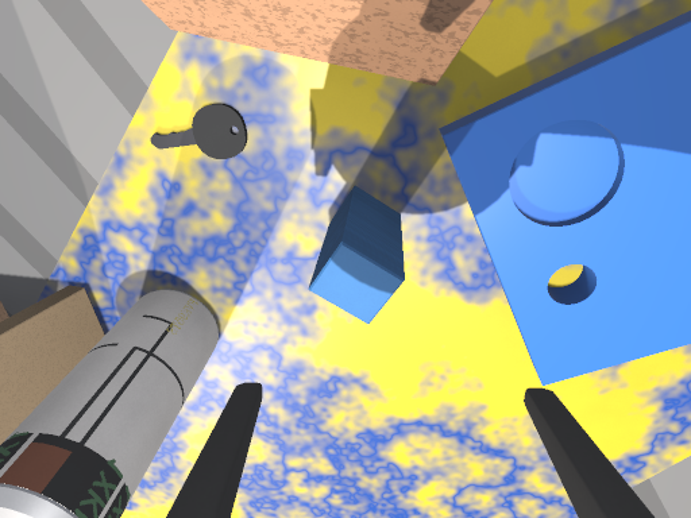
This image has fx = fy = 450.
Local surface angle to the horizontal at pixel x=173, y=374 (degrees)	90
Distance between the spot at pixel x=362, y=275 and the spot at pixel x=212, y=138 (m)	0.108
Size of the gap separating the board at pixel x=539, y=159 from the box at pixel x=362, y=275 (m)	0.033
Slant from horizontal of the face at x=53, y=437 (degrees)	90
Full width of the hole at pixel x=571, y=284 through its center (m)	0.023
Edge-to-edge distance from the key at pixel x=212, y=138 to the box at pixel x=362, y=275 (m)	0.055
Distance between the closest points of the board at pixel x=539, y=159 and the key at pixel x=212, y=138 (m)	0.092
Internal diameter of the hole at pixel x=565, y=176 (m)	0.048
